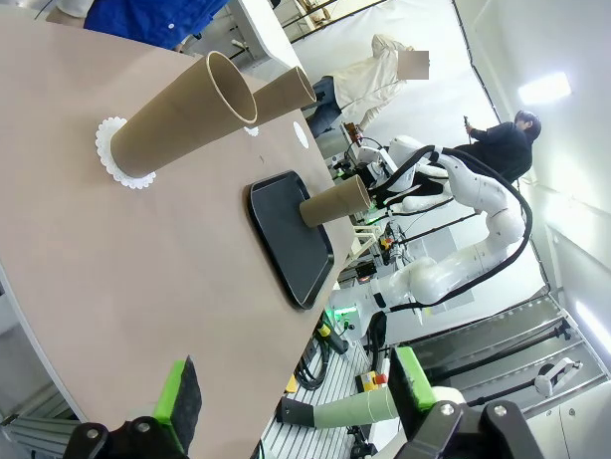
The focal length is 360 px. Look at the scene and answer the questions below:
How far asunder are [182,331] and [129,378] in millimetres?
98

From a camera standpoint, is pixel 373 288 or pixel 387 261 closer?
pixel 373 288

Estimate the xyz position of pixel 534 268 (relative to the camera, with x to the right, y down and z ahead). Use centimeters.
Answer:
(244.6, 40.0, 329.5)

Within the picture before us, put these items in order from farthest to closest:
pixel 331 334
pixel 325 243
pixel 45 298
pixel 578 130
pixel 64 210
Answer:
1. pixel 578 130
2. pixel 331 334
3. pixel 325 243
4. pixel 64 210
5. pixel 45 298

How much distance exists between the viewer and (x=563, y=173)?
9.642 feet

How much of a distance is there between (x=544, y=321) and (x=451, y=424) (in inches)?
180.02

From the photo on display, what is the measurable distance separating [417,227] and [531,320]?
81.03 inches

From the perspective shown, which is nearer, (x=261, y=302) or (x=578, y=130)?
(x=261, y=302)

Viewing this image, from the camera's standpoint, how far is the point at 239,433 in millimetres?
388

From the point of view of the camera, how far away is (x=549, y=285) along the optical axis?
12.452ft

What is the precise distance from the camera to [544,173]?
338.0cm

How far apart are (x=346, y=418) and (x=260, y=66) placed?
4.536 ft

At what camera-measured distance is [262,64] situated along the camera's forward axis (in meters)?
1.41

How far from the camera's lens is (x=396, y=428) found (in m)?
1.21

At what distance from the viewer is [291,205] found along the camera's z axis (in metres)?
0.82

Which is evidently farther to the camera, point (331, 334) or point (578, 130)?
point (578, 130)

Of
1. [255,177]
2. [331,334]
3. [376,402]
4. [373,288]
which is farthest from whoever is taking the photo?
[373,288]

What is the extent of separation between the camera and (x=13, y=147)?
24.4cm

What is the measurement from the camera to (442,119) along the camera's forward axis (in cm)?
324.5

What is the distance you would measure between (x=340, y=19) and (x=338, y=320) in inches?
105.84

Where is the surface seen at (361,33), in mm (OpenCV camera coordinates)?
(498, -1723, 2830)

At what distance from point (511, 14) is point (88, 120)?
3.58 meters

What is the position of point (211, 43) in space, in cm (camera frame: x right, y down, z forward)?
(-81.6, -163.4, 280.4)
